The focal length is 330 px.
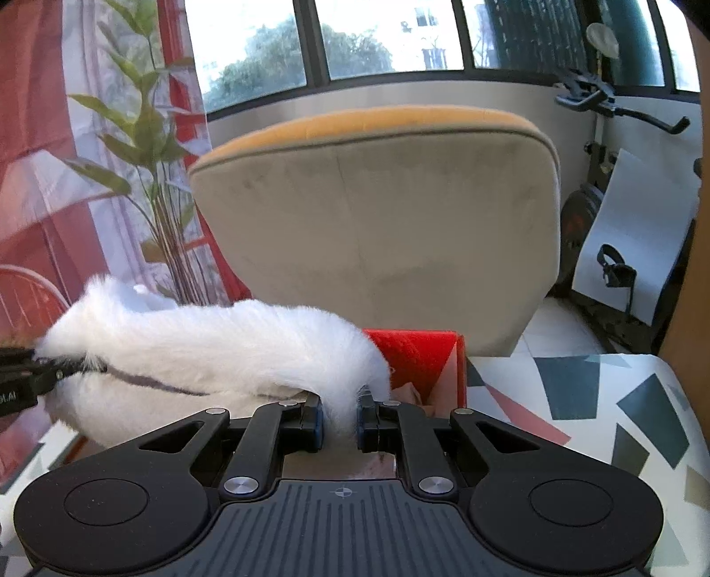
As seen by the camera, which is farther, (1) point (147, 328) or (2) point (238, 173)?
(2) point (238, 173)

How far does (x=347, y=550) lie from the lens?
4.1 cm

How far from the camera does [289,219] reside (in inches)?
12.98

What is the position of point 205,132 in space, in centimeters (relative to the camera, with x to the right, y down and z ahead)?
(-34.2, -45.7, 71.4)

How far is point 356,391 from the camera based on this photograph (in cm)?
11.4

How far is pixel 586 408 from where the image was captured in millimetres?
303

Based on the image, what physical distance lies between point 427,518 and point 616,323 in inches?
50.36

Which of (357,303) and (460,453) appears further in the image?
(357,303)

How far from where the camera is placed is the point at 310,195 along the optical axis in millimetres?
299

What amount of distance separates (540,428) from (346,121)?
0.366 m

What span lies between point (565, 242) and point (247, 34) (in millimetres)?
1874

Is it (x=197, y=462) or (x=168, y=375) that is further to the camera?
(x=168, y=375)

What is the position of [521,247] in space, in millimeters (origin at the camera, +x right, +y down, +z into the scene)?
(192, -67, 306)

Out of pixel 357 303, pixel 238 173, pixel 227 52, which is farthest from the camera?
pixel 227 52

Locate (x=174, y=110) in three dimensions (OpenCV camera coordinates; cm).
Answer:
(-38.7, -47.1, 60.7)

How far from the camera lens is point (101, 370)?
143 millimetres

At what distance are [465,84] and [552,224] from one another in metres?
1.277

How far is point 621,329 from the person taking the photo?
859 millimetres

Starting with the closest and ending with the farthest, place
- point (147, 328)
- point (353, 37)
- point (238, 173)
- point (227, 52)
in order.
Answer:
point (147, 328) → point (238, 173) → point (353, 37) → point (227, 52)

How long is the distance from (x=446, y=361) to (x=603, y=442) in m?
0.221

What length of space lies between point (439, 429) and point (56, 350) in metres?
0.208

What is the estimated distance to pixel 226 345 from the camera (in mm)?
130

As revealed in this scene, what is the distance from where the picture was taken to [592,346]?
0.994 metres
